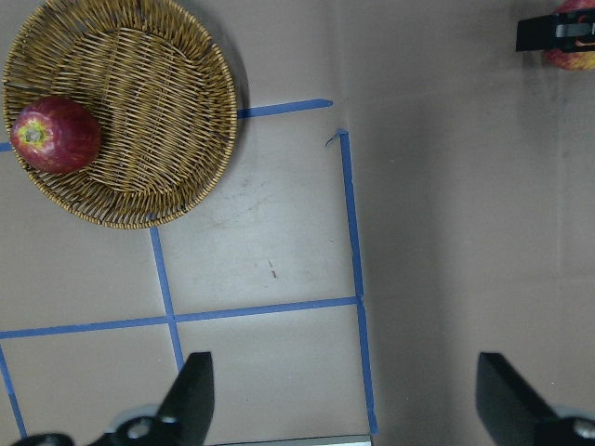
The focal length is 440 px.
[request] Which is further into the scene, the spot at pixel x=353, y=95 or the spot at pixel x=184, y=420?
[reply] spot at pixel x=353, y=95
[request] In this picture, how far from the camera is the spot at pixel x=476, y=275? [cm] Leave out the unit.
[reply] 52.1
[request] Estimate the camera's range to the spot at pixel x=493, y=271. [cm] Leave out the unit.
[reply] 51.9
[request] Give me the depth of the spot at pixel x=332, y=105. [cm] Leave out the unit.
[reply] 48.0
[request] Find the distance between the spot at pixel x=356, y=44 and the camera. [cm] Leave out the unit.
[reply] 46.4
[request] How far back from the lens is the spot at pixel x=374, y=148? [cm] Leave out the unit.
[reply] 48.9
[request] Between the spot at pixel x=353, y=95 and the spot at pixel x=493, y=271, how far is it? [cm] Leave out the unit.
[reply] 26.6
